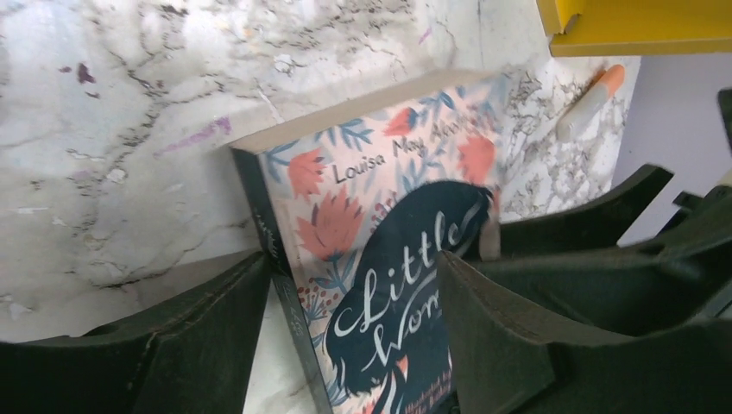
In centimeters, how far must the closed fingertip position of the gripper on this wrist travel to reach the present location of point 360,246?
0.8

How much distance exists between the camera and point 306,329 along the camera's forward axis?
15.1 centimetres

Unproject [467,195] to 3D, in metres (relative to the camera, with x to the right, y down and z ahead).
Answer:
(0.051, -0.008, 0.197)

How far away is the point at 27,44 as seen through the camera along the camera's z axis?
89 mm

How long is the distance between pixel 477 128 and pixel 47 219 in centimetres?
17.0

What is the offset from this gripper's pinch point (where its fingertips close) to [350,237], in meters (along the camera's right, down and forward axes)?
(-0.001, -0.008, 0.000)

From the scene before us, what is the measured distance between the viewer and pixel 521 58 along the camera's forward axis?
10.12 inches

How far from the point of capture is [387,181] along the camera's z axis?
0.505ft

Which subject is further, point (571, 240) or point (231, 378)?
point (571, 240)

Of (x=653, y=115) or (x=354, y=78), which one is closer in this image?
(x=354, y=78)

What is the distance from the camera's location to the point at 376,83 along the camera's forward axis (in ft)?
0.56

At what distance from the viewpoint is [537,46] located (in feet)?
0.88

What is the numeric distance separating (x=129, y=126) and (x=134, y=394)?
0.08 metres

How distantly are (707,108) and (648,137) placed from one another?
0.215 ft

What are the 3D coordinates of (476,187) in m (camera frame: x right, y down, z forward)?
(0.057, -0.013, 0.200)

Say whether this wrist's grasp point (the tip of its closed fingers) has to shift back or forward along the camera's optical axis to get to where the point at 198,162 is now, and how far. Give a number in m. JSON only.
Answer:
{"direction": "back", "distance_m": 0.025}

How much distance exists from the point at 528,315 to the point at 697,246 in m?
0.10

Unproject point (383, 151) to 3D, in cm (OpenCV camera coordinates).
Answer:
(0.5, -2.4, 14.9)

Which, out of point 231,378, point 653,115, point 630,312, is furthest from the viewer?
point 653,115

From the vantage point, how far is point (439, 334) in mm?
218

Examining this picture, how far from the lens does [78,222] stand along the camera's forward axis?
105 millimetres

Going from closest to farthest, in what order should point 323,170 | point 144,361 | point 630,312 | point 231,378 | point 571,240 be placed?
point 144,361 < point 231,378 < point 323,170 < point 630,312 < point 571,240

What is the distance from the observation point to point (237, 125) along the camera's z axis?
13.1 centimetres

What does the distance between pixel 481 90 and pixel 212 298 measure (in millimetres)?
149

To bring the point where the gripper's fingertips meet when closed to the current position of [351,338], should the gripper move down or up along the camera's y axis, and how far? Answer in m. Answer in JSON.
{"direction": "down", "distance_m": 0.038}

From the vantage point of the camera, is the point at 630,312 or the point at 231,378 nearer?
the point at 231,378

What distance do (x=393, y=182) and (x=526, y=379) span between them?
0.336 ft
